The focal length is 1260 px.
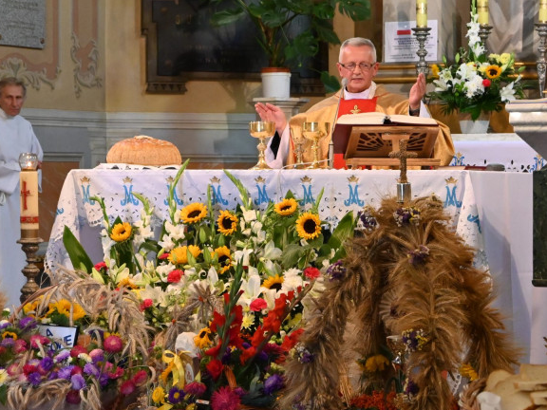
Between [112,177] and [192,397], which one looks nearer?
[192,397]

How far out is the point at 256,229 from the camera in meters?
6.34

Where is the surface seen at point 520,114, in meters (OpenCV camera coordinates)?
(1.33, -0.49, 6.75)

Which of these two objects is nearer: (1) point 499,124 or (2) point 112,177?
(2) point 112,177

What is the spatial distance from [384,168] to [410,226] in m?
2.24

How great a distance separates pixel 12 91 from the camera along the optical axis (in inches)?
417

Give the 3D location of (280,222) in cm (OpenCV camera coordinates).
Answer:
(4, 9, 629)

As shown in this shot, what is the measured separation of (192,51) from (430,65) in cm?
289

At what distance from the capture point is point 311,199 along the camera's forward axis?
258 inches

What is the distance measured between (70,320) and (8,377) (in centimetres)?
41

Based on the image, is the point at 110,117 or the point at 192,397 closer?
the point at 192,397

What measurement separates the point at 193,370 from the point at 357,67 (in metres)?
3.35

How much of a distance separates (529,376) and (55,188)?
8752 mm

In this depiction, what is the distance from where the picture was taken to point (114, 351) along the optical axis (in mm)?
5291

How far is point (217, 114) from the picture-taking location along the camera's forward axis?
12.0 m

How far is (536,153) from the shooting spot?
768 centimetres

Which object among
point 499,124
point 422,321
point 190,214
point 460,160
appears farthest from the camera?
point 499,124

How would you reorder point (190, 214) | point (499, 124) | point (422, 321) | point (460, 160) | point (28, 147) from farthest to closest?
point (28, 147) > point (499, 124) > point (460, 160) > point (190, 214) > point (422, 321)

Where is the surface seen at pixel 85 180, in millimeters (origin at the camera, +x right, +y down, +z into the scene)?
(-1057, -137, 7132)

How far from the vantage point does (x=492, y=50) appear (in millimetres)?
9763

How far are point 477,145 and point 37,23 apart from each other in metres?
4.90

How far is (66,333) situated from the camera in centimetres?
531

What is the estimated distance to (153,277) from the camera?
20.4 feet
